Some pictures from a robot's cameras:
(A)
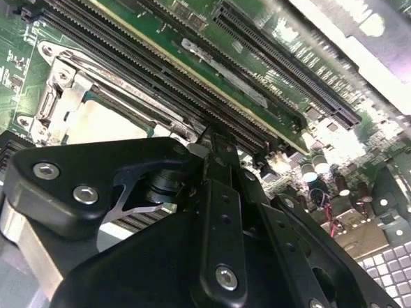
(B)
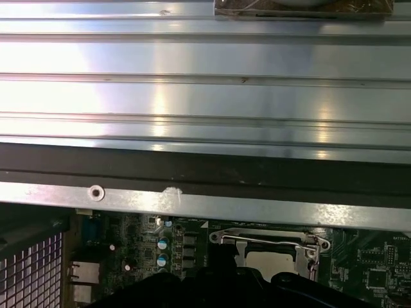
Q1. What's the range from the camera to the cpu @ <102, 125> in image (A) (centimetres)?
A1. 15.9 cm

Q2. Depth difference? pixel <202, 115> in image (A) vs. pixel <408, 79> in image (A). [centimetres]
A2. 9.3 cm

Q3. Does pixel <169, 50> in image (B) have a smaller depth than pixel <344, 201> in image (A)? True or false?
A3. false

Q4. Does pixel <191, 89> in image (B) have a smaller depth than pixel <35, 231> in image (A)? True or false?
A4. false

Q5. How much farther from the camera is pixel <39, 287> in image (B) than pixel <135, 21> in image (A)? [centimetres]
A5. 5.0 cm

